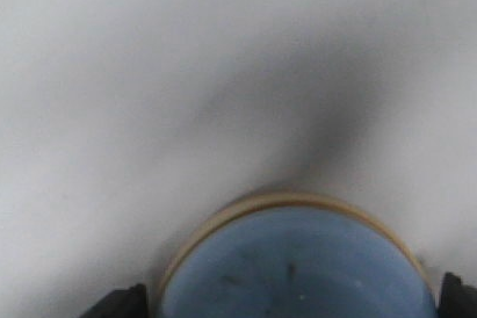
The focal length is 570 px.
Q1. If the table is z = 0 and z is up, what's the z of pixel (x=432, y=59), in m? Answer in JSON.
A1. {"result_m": 0.000}

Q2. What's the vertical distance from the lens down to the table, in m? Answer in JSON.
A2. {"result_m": 0.132}

